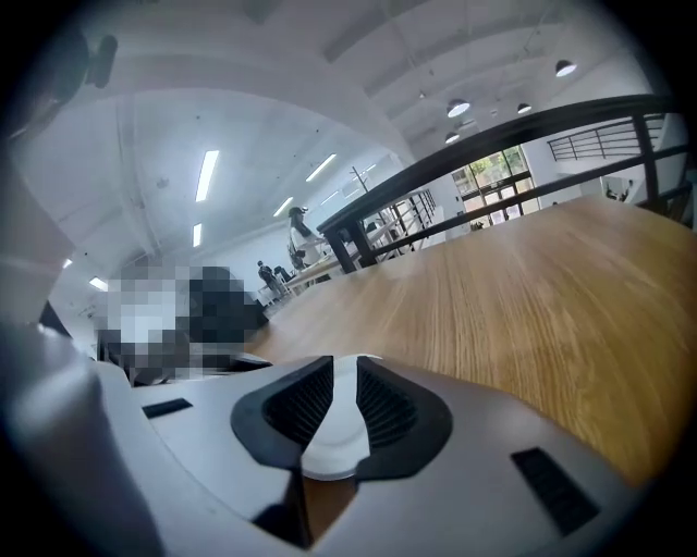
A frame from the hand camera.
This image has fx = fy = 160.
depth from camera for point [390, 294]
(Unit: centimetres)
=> Point [390, 294] lies at roughly 36.3 cm from the camera.
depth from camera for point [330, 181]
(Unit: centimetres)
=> Point [330, 181] lies at roughly 542.6 cm from the camera.
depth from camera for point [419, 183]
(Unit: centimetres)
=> Point [419, 183] lies at roughly 49.6 cm from the camera.
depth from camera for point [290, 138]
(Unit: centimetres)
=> Point [290, 138] lies at roughly 330.5 cm from the camera.
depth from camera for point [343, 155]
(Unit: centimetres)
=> Point [343, 155] lies at roughly 457.4 cm from the camera.
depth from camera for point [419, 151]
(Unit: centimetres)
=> Point [419, 151] lies at roughly 492.4 cm from the camera.
